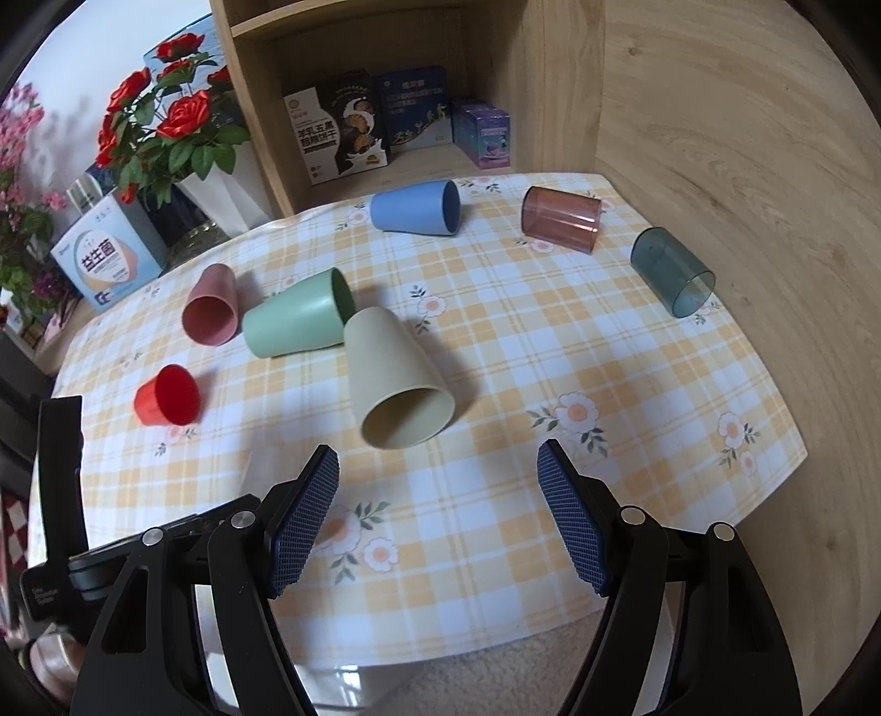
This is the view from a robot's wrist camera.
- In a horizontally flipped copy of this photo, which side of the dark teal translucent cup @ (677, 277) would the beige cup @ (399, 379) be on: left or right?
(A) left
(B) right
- (B) right
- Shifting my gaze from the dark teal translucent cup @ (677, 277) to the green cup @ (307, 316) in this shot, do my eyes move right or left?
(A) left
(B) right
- (A) left
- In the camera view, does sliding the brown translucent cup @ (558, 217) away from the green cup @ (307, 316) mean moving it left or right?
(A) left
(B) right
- (B) right
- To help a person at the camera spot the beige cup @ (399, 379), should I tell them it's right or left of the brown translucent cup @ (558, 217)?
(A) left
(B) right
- (A) left
